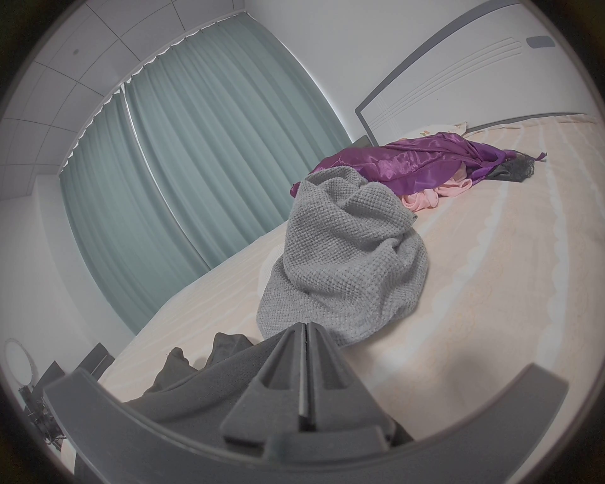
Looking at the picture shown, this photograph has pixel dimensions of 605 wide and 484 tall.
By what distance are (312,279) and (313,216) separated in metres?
0.050

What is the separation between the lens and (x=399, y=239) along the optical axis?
0.117 meters

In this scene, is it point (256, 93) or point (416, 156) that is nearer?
point (416, 156)

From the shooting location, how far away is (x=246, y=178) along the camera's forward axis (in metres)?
1.241

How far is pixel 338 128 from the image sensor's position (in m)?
1.285

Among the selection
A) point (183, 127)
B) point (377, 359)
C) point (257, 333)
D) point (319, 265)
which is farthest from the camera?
point (183, 127)

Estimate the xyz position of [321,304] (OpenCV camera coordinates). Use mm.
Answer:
(14, 45, 112)

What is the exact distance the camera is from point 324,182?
15.6cm

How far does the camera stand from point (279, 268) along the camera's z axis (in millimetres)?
156

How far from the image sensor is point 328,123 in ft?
4.213

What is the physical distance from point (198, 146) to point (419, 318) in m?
1.632

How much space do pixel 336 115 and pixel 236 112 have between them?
0.882 metres

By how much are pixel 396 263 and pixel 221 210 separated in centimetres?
140.2

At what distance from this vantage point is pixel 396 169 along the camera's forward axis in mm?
219

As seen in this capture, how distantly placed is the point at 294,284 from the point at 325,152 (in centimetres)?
149.1

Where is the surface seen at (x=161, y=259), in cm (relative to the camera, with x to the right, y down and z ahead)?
(-132.9, 16.1, 123.6)

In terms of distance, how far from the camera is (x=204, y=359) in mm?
167

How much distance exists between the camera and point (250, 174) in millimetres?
1240

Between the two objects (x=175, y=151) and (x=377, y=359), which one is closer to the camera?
(x=377, y=359)

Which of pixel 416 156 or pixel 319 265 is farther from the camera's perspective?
pixel 416 156

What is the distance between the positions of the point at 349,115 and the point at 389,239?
57.92 inches

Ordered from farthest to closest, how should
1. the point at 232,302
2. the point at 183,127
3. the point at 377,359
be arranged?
the point at 183,127 → the point at 232,302 → the point at 377,359

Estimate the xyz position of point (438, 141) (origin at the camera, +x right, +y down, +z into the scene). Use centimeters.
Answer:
(23.2, -17.1, 19.8)
